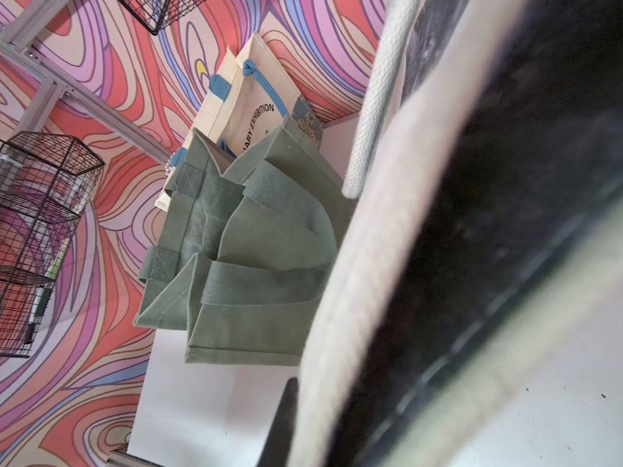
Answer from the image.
**The surface at <201, 6> is less than 30 cm from camera, true?
(A) No (B) Yes**
A

**Give the depth of the surface at <10, 63> relative to the camera.
(A) 57 cm (B) 30 cm**
A

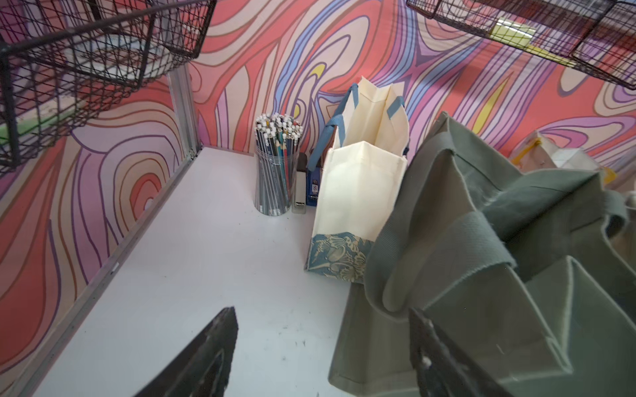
**The surface at <419, 122> is less than 30 cm from camera, true?
(A) Yes (B) No**
B

**Give the depth of the surface at <487, 122> relative to the camera.
(A) 59 cm (B) 31 cm (C) 16 cm (D) 112 cm**
A

